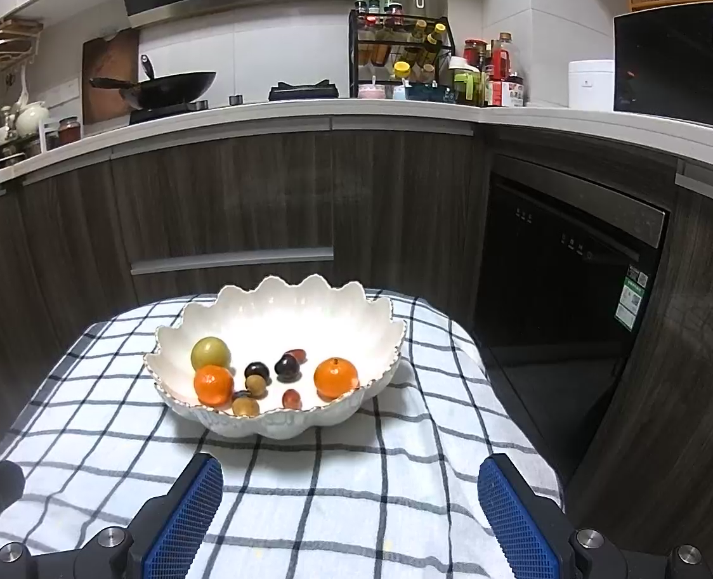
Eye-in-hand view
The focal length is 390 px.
1. Who is nearer to the camera, the spot at <304, 452> or the spot at <392, 18>? Answer in a sentence.
The spot at <304, 452> is nearer.
2. Camera distance of the spot at <369, 162> in cm? Tell me briefly.
Somewhere near 93.9 centimeters.
3. The spot at <304, 452> to the spot at <472, 539>, how far in cm? Tell me briefly.
Estimated: 17.3 centimeters.
4. Which sits closer to the camera, the spot at <472, 539> or the spot at <493, 441>, in this frame? Answer in a sentence.
It's the spot at <472, 539>.
5. Depth estimate for the spot at <446, 245>, please. (Unit: cm) Tell me briefly.
104.3 centimeters, roughly.
